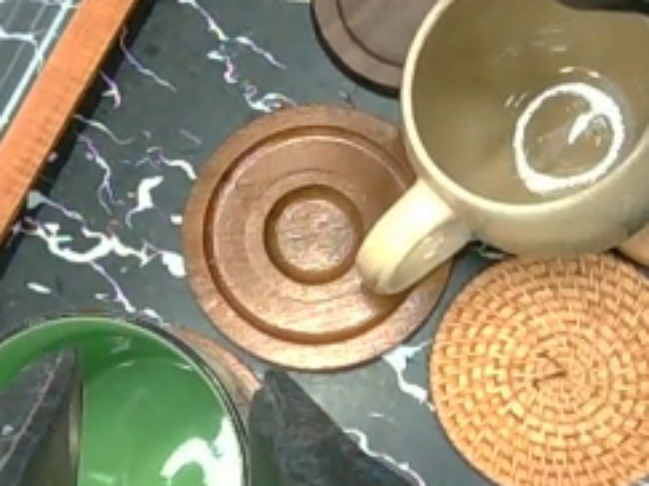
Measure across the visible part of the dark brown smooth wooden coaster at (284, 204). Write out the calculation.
Physical size ≈ 10.7 cm
Edge pixels: (261, 118), (350, 364)
Size in pixels = √((350 - 261)² + (364 - 118)²) = 262 px
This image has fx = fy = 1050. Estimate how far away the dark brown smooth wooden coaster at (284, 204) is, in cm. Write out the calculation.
Distance from the camera = focal length × physical size / size in pixels = 1050 × 10.7 / 262 = 42.9 cm
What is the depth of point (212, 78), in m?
0.453
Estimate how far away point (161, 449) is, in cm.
41.2
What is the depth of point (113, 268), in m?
0.446
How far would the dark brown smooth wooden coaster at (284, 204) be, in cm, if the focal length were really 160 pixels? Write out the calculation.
Distance from the camera = focal length × physical size / size in pixels = 160 × 10.7 / 262 = 6.5 cm
